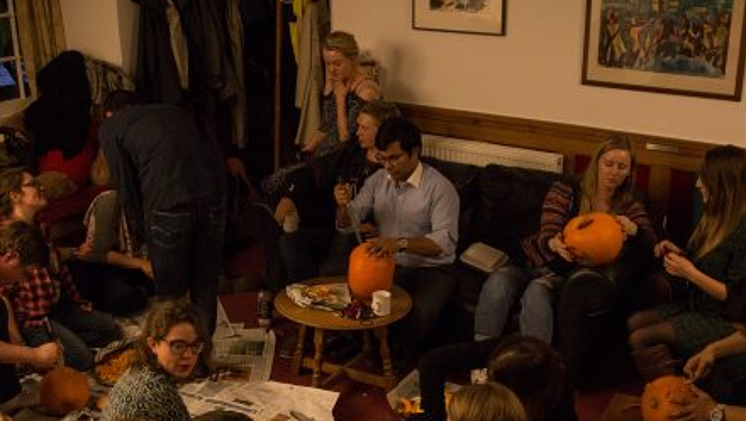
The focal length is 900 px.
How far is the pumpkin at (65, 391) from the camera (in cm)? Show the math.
Edges: (38, 391), (92, 391)
True size ≈ 22.9 cm
Size in pixels = 92 − 38 = 54 px
Depth = focal length × true size ÷ size in pixels = 900 × 22.9 ÷ 54 = 381.7 cm
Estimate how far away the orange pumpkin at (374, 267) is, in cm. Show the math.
Edges: (368, 240), (368, 301)
True size ≈ 29.0 cm
Size in pixels = 301 − 240 = 61 px
Depth = focal length × true size ÷ size in pixels = 900 × 29.0 ÷ 61 = 427.9 cm
